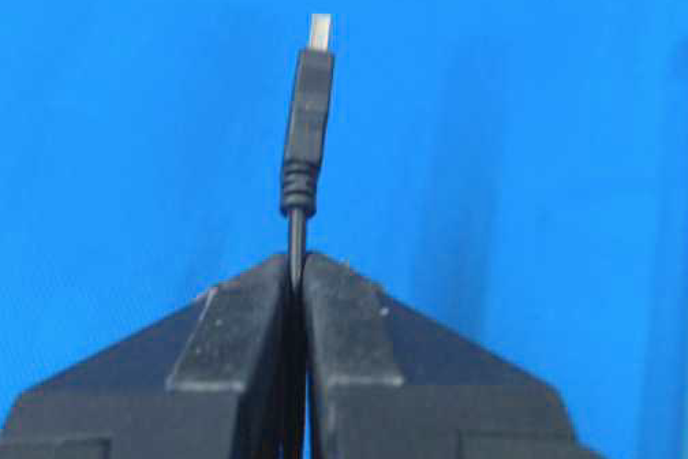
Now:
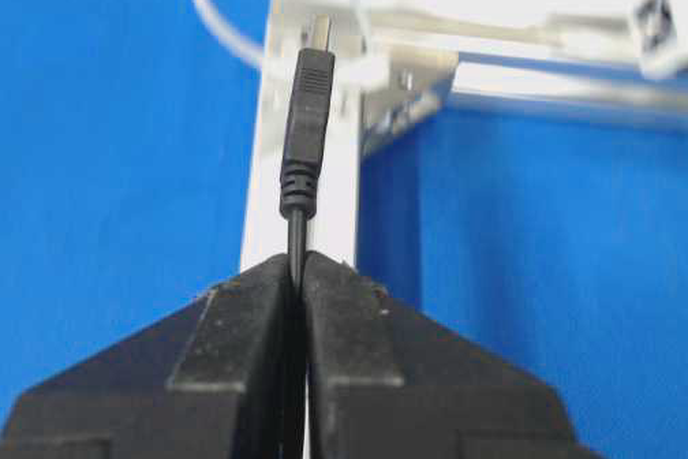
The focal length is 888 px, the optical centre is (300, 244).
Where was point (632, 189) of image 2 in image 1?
out of view
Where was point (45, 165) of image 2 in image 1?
[476, 136]
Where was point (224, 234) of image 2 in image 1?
[672, 235]
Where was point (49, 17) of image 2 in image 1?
out of view
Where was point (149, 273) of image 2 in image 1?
[593, 267]
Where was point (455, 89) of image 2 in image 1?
out of view
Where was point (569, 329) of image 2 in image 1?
out of view
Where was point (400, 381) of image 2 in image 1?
on the gripper
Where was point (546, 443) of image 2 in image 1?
on the gripper
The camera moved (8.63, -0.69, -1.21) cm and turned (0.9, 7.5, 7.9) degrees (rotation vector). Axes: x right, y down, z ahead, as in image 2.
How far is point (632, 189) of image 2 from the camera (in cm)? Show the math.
Same point in image 1: out of view, so can't triangulate
Depth by eye ≈ 27.2 cm
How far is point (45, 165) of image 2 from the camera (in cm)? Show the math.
Same point in image 1: (476, 136)
Lens distortion: small
Corrected for the turn = (476, 136) rotated by (-0.9, -7.5, -7.9) degrees = (343, 137)
Disparity in x = 343 - 45 = 298 px
Pixels from centre = 343 - 300 = 43 px
Depth = (focal length * move right - pixels from centre * move ahead) / disparity = (888 * 8.63 - 43 * (-1.21)) / 298 = (7663.44 - (-52.03)) / 298 = 7715.47 / 298 = 25.9 cm
